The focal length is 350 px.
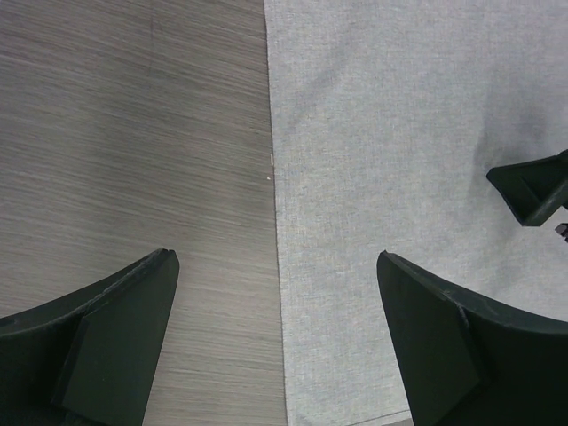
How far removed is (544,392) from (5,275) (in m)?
0.367

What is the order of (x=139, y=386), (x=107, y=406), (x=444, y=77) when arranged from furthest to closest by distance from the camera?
(x=444, y=77), (x=139, y=386), (x=107, y=406)

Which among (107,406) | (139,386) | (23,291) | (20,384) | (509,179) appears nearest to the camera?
(20,384)

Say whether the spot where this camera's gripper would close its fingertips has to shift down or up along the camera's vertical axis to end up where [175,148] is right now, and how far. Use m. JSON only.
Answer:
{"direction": "up", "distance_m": 0.078}

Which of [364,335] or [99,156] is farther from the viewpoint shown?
[364,335]

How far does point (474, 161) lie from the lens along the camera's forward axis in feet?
1.216

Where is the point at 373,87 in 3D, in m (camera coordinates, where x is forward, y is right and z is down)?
(0.342, 0.087, -0.126)

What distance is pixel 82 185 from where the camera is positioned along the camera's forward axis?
30.0 cm

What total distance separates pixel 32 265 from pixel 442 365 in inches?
13.03

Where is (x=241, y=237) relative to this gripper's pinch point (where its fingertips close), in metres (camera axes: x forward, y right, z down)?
(0.181, -0.037, 0.003)

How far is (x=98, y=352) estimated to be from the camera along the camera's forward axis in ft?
0.278

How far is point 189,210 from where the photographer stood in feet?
1.047

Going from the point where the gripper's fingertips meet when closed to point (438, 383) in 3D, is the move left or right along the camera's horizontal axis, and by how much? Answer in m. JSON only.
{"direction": "right", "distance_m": 0.045}

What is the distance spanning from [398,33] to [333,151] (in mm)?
135

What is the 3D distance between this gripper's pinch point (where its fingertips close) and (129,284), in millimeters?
64

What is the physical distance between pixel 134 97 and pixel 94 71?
0.123 feet

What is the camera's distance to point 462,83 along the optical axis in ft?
1.183

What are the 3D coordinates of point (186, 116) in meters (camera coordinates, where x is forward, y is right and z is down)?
(0.312, -0.088, -0.088)

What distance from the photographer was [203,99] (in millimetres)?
313

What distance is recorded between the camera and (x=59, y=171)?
11.61 inches

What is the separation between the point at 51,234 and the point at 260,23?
0.264 m

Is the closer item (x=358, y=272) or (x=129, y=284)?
(x=129, y=284)

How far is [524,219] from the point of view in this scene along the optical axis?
1.012 ft

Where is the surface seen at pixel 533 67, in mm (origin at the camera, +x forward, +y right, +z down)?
(376, 271, -160)

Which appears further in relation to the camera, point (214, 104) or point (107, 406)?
point (214, 104)

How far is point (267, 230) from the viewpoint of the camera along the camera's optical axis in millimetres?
335

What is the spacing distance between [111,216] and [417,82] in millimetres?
321
